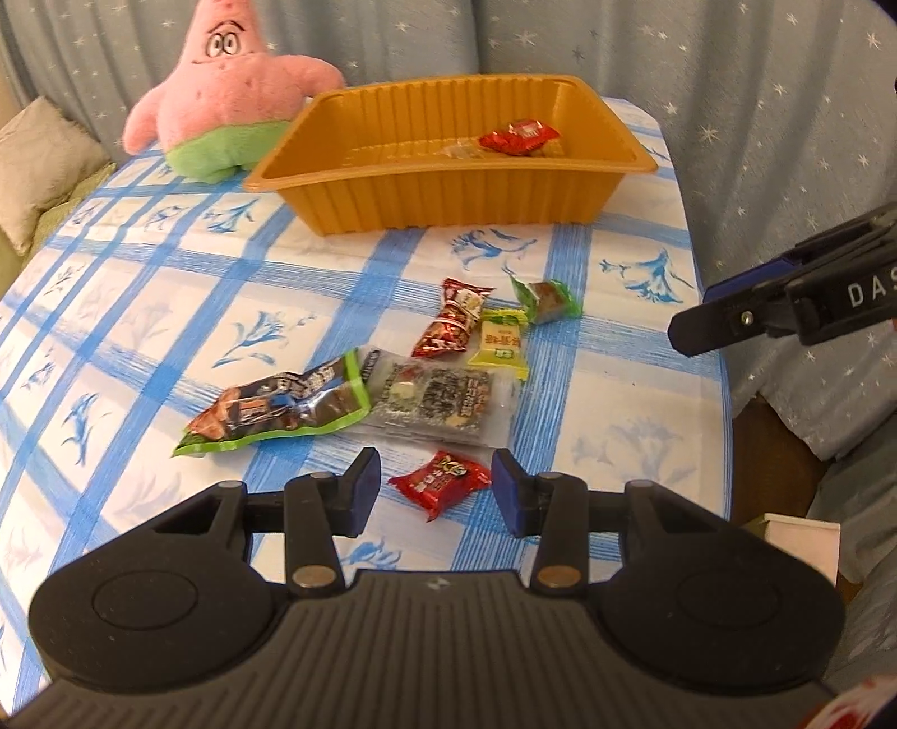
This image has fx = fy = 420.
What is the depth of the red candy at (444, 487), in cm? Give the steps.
Actual size ≈ 2.2 cm
Edges: (430, 462), (455, 504)
Apparent size = √((455 − 430)² + (504 − 462)²) = 49 px
Depth = focal length × actual size ÷ apparent size = 420 × 2.2 ÷ 49 = 18.9 cm
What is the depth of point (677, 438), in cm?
18.7
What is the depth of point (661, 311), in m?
0.232
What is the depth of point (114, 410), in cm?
22.9
